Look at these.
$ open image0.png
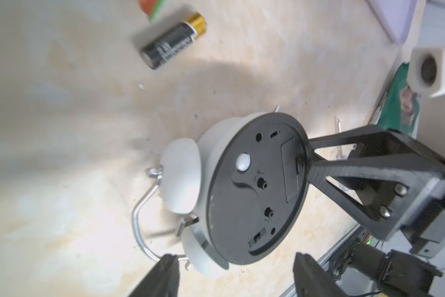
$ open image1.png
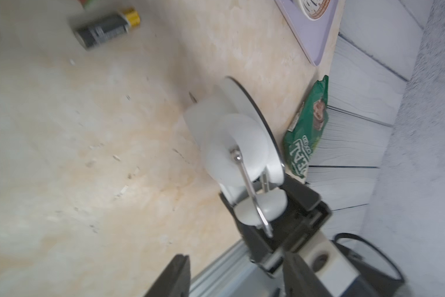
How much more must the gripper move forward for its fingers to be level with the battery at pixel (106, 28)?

About 10.7 cm along the axis.

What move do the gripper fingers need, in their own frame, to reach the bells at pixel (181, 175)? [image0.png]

The fingertips need to go 2.9 cm to the left, 2.3 cm up and 3.3 cm forward.

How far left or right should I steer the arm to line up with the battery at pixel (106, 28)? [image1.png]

9.4 cm to the left.

